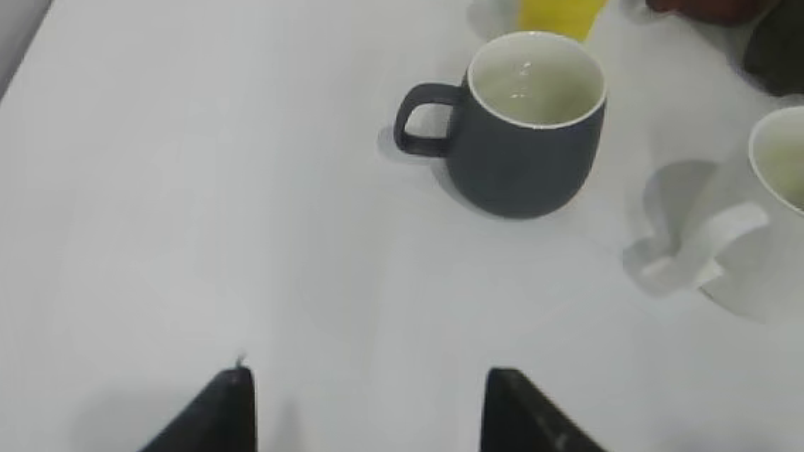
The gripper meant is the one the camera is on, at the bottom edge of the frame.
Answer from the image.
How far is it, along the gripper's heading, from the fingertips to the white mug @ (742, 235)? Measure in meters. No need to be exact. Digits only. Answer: 0.23
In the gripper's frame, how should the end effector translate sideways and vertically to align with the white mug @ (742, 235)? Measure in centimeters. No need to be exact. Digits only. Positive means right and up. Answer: 19, -5
